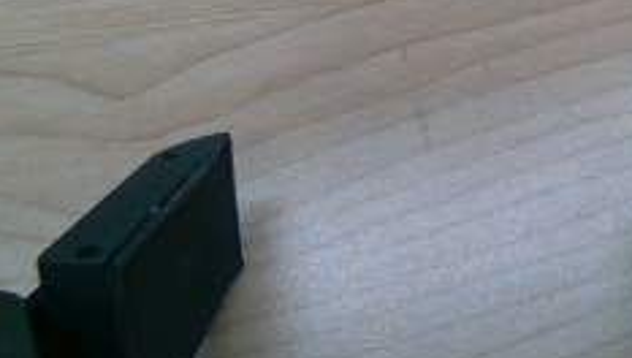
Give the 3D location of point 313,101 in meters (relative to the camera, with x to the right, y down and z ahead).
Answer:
(0.000, -0.015, 0.118)

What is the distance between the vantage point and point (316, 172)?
112 mm

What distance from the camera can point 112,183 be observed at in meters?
0.117

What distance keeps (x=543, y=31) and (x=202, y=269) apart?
8.3cm

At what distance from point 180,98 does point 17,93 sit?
0.109ft

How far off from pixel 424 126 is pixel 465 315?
37mm

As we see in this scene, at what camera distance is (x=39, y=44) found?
13.4 centimetres

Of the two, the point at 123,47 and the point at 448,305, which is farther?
the point at 123,47

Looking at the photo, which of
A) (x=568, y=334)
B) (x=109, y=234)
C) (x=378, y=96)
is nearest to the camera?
(x=109, y=234)

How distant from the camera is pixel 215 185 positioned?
0.087 meters

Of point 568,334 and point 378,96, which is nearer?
point 568,334

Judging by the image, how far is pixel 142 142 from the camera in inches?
4.71

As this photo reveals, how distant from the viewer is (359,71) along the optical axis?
119 millimetres

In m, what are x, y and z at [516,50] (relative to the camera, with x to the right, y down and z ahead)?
(0.041, -0.027, 0.116)

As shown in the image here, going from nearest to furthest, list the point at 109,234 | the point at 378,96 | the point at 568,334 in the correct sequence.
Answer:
the point at 109,234 → the point at 568,334 → the point at 378,96

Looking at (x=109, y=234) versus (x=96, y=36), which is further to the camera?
(x=96, y=36)

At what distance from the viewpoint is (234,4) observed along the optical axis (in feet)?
0.431

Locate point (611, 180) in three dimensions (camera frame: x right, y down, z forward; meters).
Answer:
(0.055, 0.001, 0.102)

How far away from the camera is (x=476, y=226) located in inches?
4.05

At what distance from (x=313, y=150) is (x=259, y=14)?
36 mm

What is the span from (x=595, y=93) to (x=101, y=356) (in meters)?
0.095

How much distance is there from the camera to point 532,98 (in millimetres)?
111

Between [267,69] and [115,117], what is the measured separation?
3.1cm
